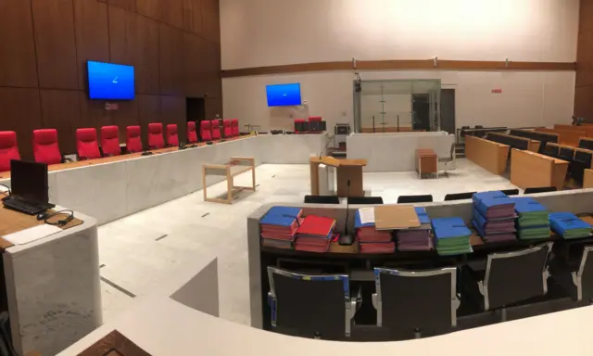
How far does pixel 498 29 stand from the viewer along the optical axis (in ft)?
44.5

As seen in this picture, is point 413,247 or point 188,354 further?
point 413,247

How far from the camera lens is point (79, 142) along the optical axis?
6.85 metres

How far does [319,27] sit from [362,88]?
147 inches

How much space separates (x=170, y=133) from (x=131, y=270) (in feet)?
18.0

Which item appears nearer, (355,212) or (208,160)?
(355,212)

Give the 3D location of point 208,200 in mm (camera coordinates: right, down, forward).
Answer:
(-1605, 412, 7348)

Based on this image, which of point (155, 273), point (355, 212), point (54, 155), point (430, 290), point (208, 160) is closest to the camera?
point (430, 290)

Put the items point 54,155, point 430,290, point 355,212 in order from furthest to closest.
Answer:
point 54,155
point 355,212
point 430,290

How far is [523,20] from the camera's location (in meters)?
13.6

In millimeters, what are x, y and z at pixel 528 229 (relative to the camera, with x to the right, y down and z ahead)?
(1661, 368, 2898)

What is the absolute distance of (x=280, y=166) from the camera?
11.7 metres

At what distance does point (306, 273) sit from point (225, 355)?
142 cm

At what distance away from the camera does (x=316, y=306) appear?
238 centimetres

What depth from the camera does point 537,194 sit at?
3.36m

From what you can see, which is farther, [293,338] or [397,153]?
[397,153]

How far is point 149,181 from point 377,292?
5.24 m

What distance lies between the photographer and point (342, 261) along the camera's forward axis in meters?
2.86

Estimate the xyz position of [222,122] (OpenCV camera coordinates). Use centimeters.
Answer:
(-216, -162, 1187)

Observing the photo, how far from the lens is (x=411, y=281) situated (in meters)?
2.34

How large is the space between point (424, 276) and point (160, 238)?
3858mm

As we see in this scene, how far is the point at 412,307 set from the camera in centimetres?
239

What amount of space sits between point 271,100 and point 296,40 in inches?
87.6
